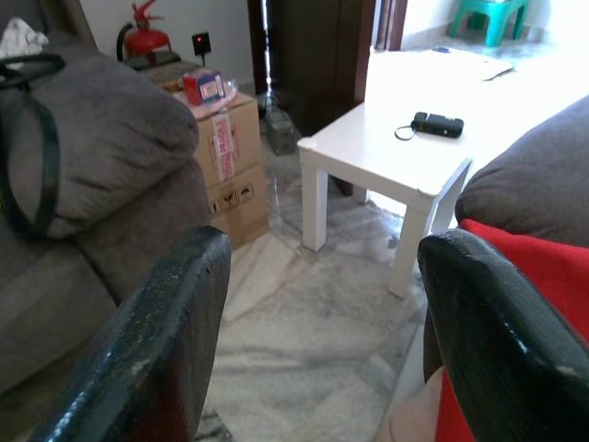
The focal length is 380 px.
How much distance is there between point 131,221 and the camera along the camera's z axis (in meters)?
0.611

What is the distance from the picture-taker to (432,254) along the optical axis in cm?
9.4

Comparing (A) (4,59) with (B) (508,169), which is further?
(A) (4,59)

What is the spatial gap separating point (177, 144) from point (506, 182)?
1.448 feet

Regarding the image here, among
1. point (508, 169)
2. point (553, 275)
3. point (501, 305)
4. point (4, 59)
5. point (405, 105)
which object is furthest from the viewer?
point (405, 105)

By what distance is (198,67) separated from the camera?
39.46 inches

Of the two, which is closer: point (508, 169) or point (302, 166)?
point (508, 169)

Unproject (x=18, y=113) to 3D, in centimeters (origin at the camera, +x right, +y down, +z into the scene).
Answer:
(-42.4, -16.5, 58.4)

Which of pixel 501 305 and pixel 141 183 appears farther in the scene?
pixel 141 183

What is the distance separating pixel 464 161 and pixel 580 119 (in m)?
0.347

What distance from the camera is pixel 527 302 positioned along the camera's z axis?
0.064m

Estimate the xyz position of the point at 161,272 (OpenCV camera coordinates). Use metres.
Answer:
(-0.026, 0.010, 0.073)

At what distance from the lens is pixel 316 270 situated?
3.496 ft

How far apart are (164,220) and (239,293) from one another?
0.417m

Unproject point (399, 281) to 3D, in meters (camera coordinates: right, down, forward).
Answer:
(0.268, 0.154, 0.965)

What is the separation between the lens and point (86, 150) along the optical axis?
514 millimetres

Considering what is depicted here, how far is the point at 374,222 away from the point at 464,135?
0.389 metres

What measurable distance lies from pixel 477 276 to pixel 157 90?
2.052 ft

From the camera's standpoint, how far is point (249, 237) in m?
1.133

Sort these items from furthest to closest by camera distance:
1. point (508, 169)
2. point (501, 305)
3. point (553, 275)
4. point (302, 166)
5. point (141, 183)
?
point (302, 166)
point (141, 183)
point (508, 169)
point (553, 275)
point (501, 305)

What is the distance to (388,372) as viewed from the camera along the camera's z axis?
84.7cm

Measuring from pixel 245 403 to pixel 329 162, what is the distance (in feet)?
1.837

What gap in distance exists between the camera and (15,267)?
21.07 inches
